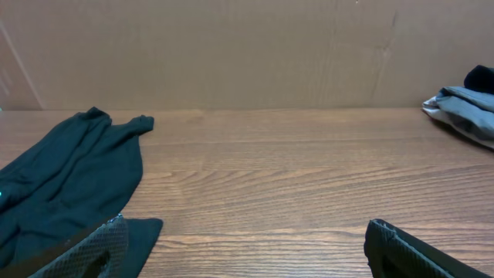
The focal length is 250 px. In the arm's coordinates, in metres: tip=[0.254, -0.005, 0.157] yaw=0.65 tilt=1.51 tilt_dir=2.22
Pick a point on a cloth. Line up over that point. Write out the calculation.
Cloth: pixel (69, 182)
Spot straight below the gripper: below the picture
Offset right in the picture ~ -0.249 m
Offset up in the picture ~ 0.212 m
Picture right, in the arm's axes = (cos(yaw), sin(yaw)) = (cos(0.65), sin(0.65)) = (0.796, 0.605)
Picture up, in the arm's axes = (-sin(yaw), cos(yaw)) = (-0.605, 0.796)
Move = offset right * picture right + offset up * picture up = -0.249 * (0.796, 0.605) + 0.212 * (-0.605, 0.796) = (-0.326, 0.018) m
New position = tip + move = (0.254, -0.005) + (-0.326, 0.018) = (-0.072, 0.013) m
Length of the move = sqrt((-0.326)**2 + 0.018**2) = 0.326 m
Lined up to begin with (within 0.02 m)? 0.326 >= 0.02, so no
